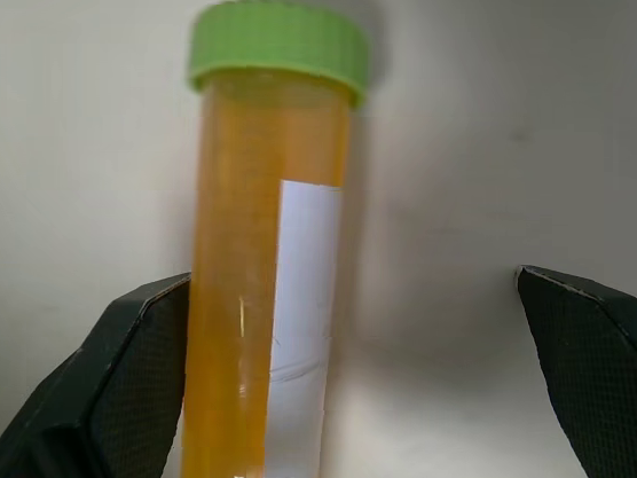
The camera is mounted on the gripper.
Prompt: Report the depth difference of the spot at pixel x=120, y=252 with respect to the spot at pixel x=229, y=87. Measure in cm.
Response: 3 cm

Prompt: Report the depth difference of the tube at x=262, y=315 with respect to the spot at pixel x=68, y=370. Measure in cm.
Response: 2 cm

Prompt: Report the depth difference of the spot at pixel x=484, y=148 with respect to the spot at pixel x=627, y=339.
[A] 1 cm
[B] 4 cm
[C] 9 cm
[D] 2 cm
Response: B

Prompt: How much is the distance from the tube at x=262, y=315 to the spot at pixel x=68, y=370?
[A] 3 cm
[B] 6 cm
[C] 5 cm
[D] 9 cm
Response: A

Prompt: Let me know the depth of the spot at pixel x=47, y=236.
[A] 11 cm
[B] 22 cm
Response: A

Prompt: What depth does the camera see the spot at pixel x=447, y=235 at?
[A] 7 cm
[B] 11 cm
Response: B

